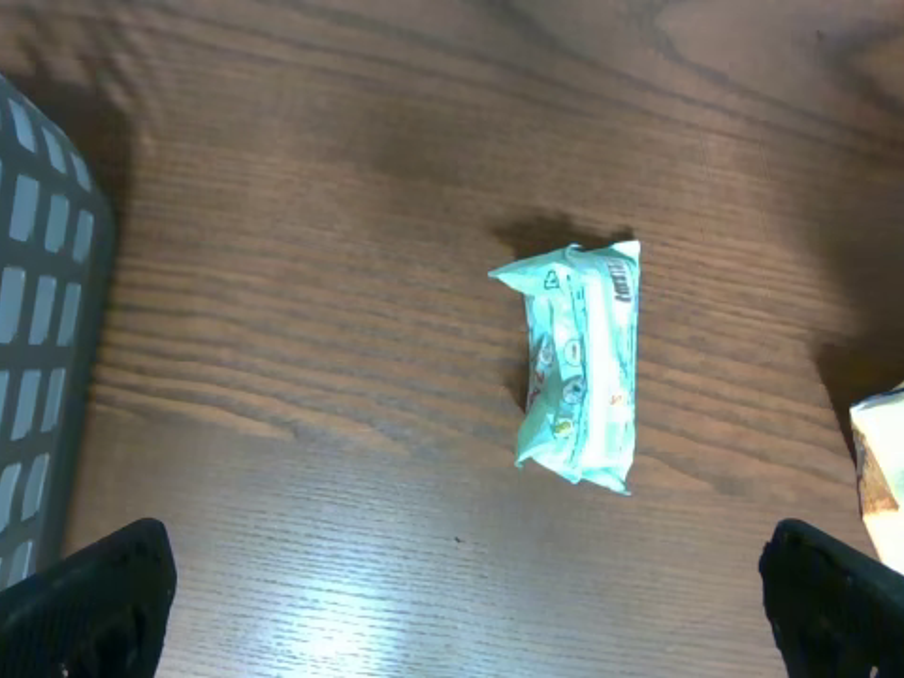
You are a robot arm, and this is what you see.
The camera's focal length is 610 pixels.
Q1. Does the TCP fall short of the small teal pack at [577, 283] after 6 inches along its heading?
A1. yes

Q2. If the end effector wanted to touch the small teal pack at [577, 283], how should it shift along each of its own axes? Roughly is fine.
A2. right 0.05 metres; down 0.03 metres; forward 0.19 metres

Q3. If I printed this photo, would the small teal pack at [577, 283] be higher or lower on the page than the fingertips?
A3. higher

